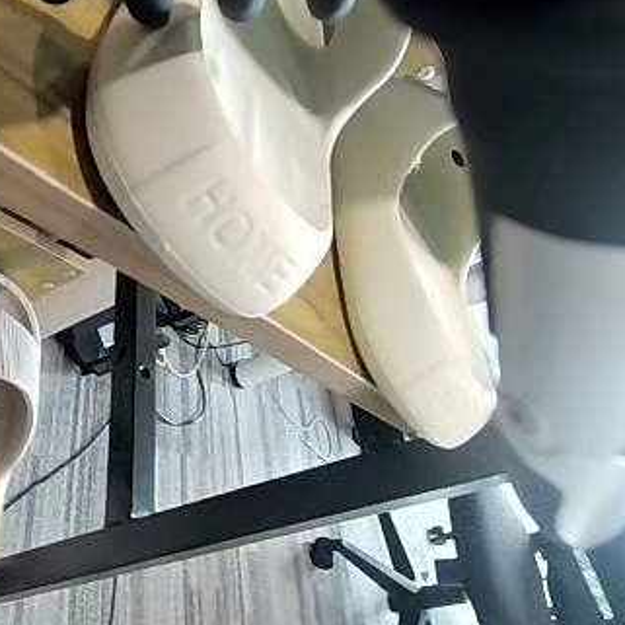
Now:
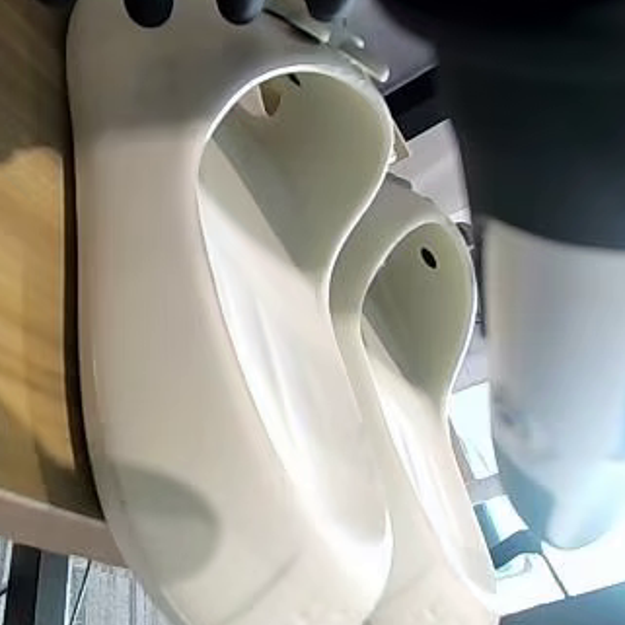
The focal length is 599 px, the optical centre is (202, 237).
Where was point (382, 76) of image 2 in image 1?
hidden
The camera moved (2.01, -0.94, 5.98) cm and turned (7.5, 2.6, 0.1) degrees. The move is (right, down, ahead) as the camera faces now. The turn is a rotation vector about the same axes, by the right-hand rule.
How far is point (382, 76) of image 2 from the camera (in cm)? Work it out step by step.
Match in image 1: hidden, so can't triangulate
Depth by eye ≈ 18.5 cm
